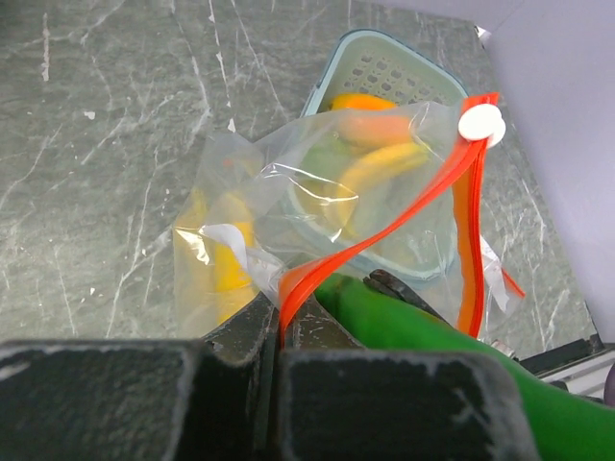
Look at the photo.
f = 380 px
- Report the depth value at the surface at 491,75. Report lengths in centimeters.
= 80.9
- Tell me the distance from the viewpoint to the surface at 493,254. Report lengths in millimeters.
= 585
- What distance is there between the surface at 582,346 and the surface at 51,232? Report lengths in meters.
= 0.832
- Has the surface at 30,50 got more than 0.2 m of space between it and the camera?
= Yes.
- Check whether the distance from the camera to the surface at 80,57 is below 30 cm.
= No.
